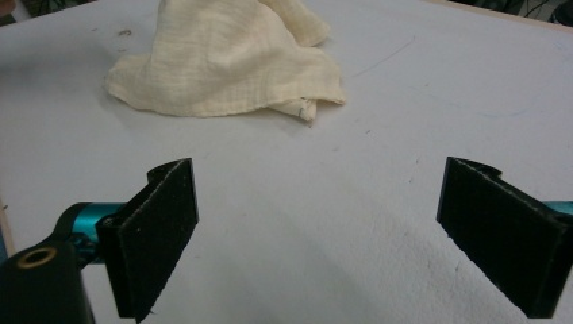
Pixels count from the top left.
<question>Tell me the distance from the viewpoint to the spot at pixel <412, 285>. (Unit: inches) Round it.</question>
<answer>6in</answer>
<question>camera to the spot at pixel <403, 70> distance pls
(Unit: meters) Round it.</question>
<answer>0.28m</answer>
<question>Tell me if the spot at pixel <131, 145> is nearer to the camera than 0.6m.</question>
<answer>Yes</answer>
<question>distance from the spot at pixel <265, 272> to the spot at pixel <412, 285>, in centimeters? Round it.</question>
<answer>7cm</answer>
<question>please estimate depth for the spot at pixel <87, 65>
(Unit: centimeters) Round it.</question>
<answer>33cm</answer>
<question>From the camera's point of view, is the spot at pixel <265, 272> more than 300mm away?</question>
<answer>No</answer>
